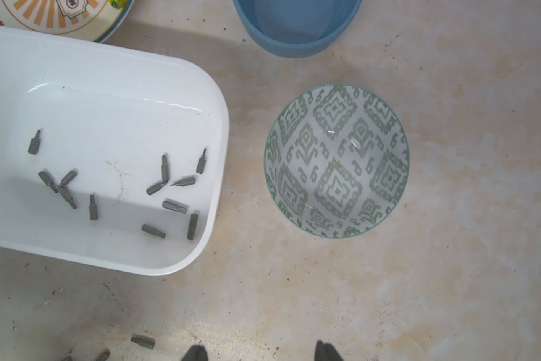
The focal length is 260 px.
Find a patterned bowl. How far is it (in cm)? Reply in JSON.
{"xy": [337, 161], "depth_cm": 25.6}
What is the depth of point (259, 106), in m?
0.268
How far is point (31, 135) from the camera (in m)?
0.272
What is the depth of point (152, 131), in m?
0.269
